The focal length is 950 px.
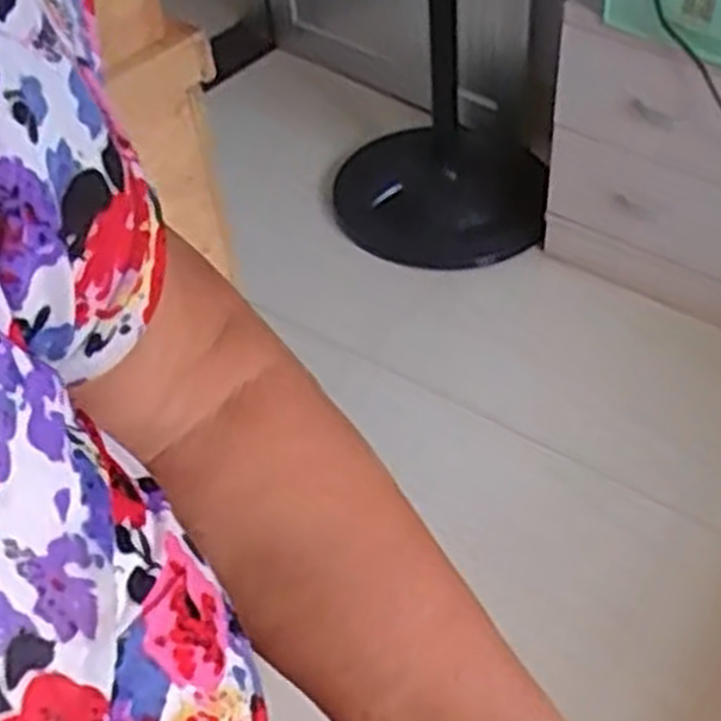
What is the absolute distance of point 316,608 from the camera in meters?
0.32

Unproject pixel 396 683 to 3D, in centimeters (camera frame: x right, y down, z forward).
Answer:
(1.2, 10.8, 31.1)

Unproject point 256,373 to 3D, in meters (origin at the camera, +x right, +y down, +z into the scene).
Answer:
(-0.034, 0.005, 0.341)

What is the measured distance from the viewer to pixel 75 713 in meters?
0.20

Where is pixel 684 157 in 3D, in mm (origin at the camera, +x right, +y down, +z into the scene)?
(509, -318, 1462)

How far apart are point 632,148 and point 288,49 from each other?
1161mm

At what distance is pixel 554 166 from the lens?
5.618ft

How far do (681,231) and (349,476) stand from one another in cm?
136.0

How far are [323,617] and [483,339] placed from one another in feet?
4.70

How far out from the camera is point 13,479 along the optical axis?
0.680ft

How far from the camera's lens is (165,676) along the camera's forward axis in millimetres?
221

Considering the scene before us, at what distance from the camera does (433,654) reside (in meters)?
0.31

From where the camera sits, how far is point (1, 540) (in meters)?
0.20

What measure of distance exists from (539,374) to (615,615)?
496 millimetres

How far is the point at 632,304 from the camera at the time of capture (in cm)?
170.5

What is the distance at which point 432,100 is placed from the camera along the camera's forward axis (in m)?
2.09

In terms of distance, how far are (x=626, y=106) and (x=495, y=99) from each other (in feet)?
2.18

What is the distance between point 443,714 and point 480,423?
1.30 metres
